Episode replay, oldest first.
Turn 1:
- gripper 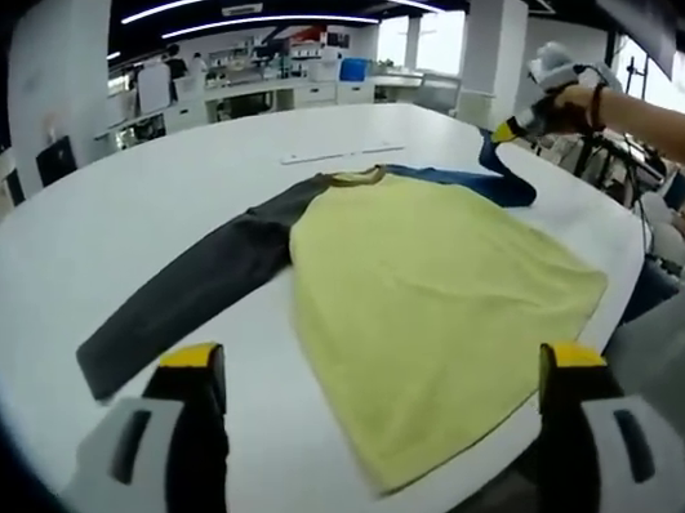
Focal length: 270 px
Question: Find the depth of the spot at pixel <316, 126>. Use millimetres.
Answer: 773

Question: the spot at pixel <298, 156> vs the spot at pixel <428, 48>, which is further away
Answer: spot at pixel <428, 48>

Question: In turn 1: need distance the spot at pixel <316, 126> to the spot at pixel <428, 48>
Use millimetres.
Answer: 6023

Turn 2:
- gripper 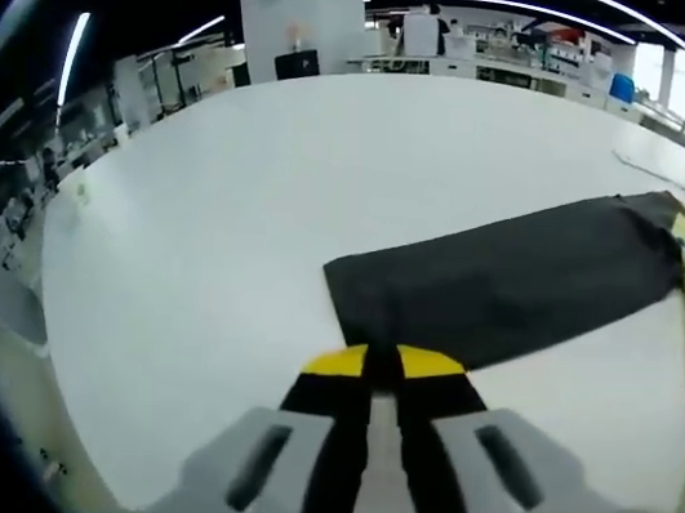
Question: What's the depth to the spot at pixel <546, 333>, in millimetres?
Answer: 117

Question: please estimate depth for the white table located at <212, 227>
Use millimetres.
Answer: 236

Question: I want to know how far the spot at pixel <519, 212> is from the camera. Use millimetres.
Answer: 195

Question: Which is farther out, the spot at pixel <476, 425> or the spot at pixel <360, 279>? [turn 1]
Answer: spot at pixel <360, 279>

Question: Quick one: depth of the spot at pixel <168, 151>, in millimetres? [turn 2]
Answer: 495

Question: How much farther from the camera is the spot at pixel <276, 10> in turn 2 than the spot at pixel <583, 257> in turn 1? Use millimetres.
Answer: 1369

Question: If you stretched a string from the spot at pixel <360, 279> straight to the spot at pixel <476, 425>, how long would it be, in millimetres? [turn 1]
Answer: 183

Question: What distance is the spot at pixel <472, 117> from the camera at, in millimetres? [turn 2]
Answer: 395

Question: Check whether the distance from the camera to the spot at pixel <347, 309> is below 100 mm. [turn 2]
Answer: No

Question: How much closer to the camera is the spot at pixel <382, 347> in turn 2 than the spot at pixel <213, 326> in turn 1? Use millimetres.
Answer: 105

